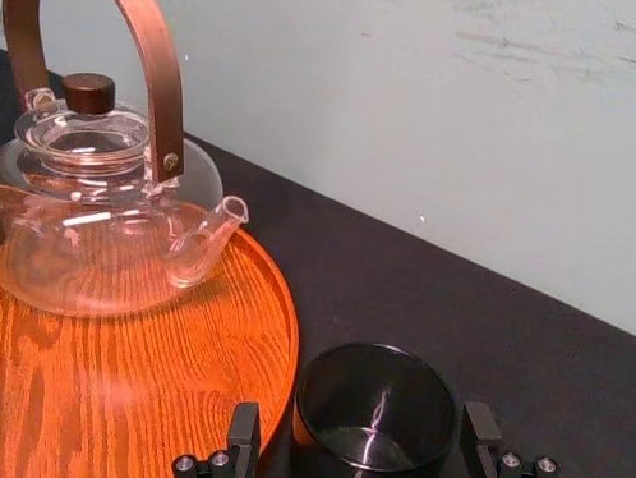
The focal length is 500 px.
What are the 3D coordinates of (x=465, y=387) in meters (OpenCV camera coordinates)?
(0.085, 0.086, 0.282)

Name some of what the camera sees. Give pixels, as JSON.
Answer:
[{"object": "glass", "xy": [377, 403]}]

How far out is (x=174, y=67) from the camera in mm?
247

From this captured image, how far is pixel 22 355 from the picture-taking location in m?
0.27

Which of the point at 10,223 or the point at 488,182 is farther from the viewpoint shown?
the point at 488,182

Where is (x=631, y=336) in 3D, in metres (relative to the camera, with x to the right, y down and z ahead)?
(0.220, 0.068, 0.336)

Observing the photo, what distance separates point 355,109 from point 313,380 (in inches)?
10.81

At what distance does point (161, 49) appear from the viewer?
0.24 meters

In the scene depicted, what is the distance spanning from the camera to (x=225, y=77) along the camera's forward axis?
506 millimetres

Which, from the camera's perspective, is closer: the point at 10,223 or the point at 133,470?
the point at 133,470

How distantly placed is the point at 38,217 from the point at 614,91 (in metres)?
0.34

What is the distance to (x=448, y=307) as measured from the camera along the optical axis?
0.35 m

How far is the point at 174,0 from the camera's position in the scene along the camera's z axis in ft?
1.68

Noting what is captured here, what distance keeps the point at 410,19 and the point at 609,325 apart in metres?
0.26

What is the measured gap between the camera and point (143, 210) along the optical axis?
27.2 cm

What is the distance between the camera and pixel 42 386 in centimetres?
25.1

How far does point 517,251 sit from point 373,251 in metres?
0.11
